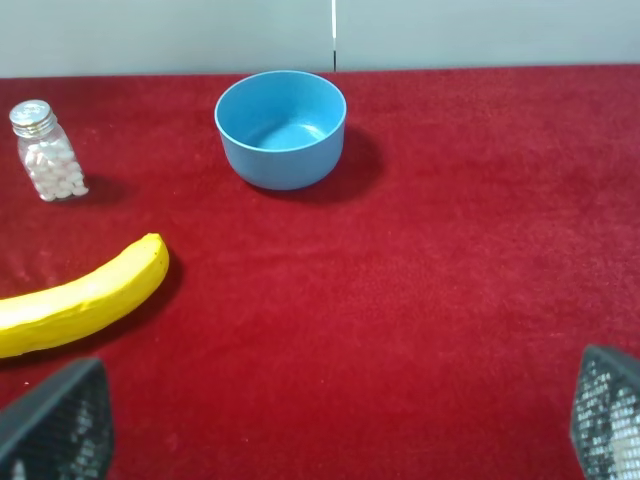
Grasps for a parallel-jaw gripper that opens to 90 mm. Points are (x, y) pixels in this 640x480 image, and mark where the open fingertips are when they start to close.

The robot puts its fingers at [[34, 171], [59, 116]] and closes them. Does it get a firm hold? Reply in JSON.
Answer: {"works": true}

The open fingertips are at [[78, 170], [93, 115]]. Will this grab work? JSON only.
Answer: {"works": false, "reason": "misses"}

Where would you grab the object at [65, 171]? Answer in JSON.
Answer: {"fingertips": [[7, 157], [80, 133]]}

